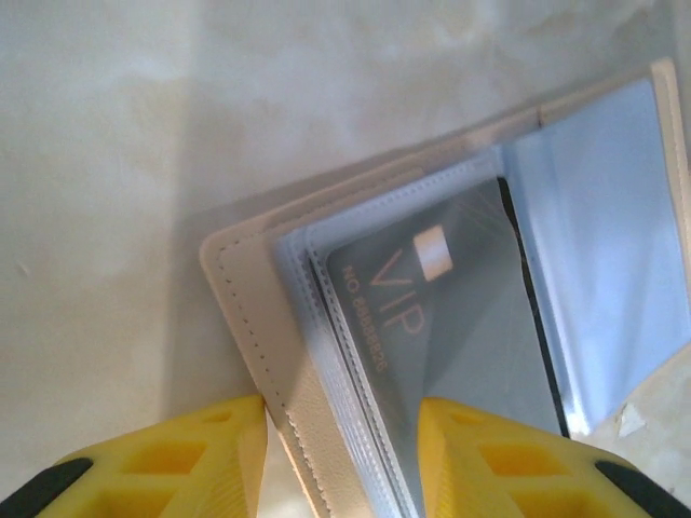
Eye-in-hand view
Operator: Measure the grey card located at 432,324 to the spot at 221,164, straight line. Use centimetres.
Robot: Roughly 6.2 centimetres
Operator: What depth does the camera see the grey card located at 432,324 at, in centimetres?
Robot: Roughly 10.5 centimetres
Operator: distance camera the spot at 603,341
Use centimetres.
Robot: Roughly 13.4 centimetres
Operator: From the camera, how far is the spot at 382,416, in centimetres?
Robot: Roughly 10.2 centimetres
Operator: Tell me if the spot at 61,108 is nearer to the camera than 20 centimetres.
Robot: Yes
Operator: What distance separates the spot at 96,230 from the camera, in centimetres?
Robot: Roughly 8.2 centimetres
